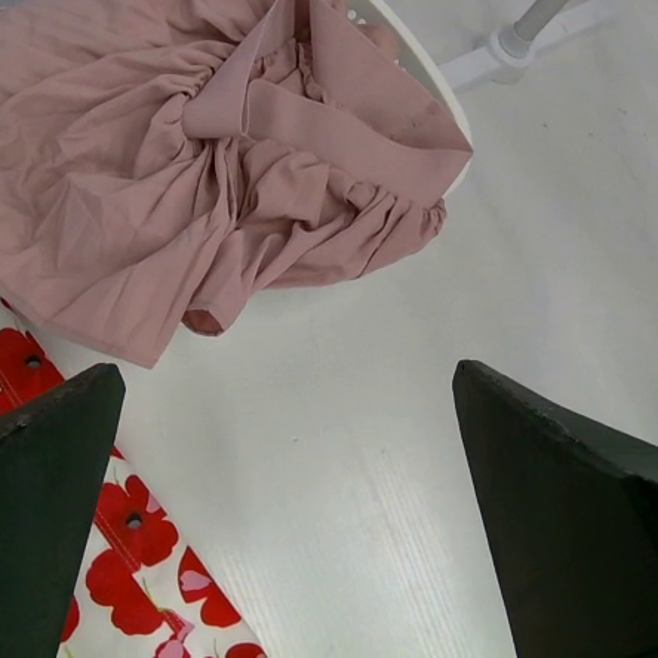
Question: Between the cloth located at (x=147, y=599) and the laundry basket located at (x=365, y=5), which sits farther from the robot's fingertips?
[A] the cloth [B] the laundry basket
Answer: B

Question: When the pink garment located at (x=166, y=138) is moved to the laundry basket located at (x=365, y=5), does it go right or left in the photo?
[A] left [B] right
Answer: B

Question: In the image, is the cloth located at (x=147, y=599) up or down from the pink garment located at (x=166, y=138)?
[A] down [B] up
Answer: A

